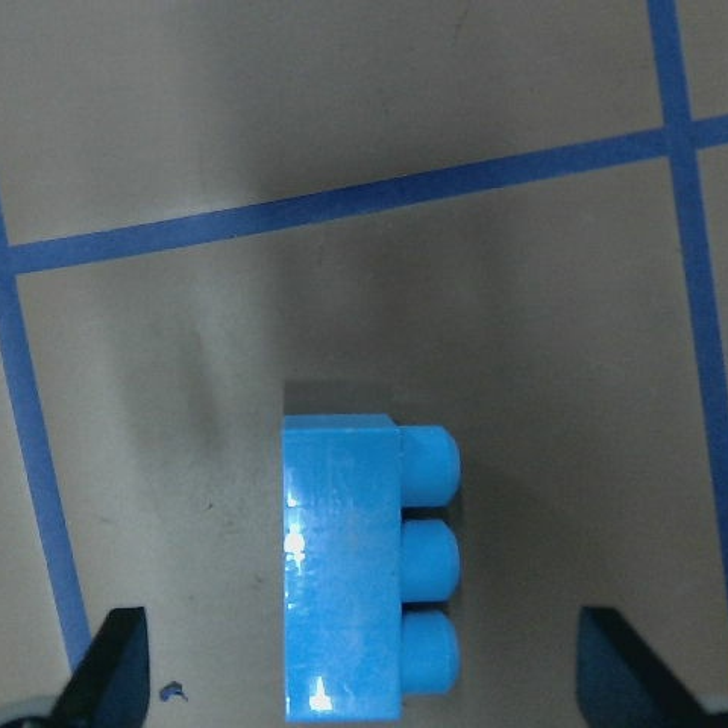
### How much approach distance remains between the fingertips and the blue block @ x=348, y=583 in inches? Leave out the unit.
1.5

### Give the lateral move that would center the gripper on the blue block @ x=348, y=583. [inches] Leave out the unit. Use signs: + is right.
-0.1

